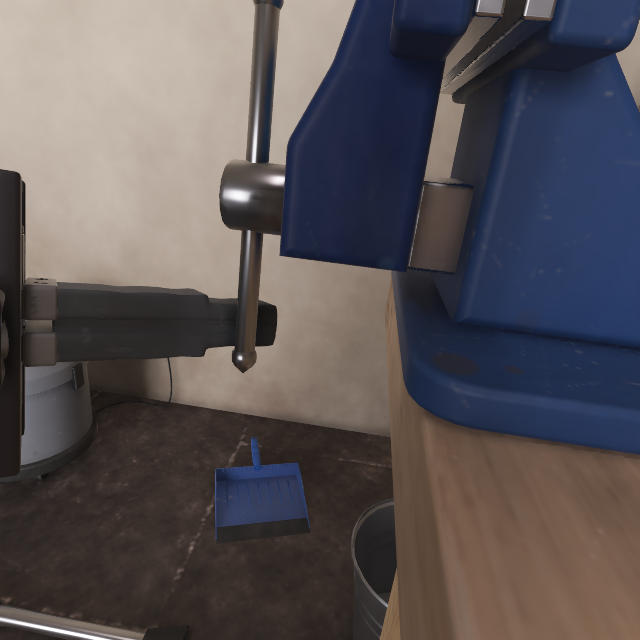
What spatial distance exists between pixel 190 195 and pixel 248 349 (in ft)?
4.094

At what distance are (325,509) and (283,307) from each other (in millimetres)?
625

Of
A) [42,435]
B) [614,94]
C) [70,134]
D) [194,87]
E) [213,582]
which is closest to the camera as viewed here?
[614,94]

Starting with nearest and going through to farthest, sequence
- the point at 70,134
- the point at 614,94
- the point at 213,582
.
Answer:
1. the point at 614,94
2. the point at 213,582
3. the point at 70,134

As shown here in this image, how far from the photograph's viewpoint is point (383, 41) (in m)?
0.131

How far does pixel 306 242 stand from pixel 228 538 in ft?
3.723

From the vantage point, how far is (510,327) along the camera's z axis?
0.516 ft

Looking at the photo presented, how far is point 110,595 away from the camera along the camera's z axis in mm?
943

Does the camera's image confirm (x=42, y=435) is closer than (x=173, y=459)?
Yes

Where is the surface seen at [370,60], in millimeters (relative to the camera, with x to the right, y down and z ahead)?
(15, -79, 133)

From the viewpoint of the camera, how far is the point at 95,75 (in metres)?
1.240

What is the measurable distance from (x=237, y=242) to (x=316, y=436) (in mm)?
715

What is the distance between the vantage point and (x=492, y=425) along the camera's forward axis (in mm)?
121

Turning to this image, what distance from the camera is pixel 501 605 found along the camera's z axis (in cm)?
7.6

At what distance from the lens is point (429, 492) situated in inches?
4.12

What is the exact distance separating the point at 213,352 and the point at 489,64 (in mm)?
1458

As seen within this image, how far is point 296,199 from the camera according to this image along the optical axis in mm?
151

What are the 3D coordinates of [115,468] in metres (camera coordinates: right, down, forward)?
(-0.606, 0.440, 1.288)

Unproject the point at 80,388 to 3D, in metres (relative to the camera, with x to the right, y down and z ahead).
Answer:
(-0.675, 0.193, 1.225)

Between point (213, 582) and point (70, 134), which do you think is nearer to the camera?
point (213, 582)

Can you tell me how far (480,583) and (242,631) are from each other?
1.035 meters

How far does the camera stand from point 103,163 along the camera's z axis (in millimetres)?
1329

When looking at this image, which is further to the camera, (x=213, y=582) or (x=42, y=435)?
(x=42, y=435)
